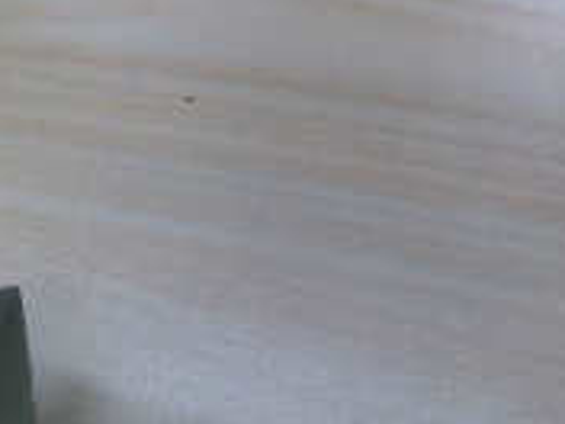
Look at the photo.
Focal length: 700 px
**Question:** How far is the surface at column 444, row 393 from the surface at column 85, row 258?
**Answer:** It's about 6.0 cm.

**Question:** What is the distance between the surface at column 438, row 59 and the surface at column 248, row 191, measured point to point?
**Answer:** roughly 4.6 cm

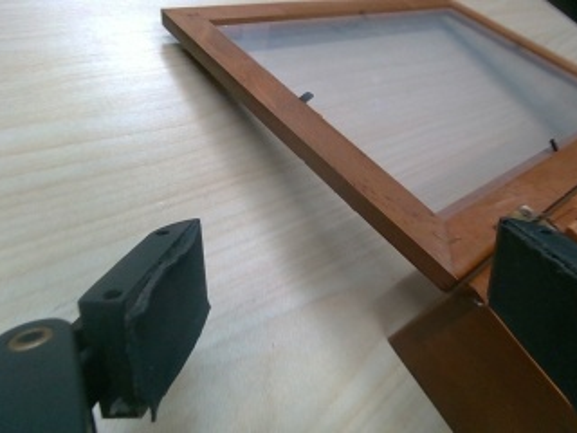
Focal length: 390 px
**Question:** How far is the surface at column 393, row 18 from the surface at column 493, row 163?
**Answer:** It's about 15.5 cm.

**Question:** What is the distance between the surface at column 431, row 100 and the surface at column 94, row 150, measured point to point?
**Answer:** roughly 21.0 cm

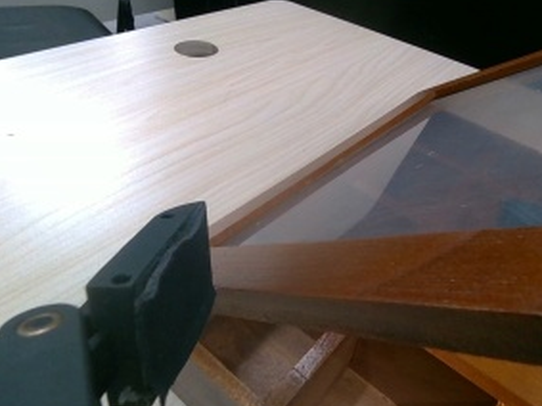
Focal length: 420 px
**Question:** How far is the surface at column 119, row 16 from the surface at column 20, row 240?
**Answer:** It's about 94.7 cm.

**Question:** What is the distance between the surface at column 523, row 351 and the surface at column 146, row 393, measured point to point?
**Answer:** roughly 6.0 cm

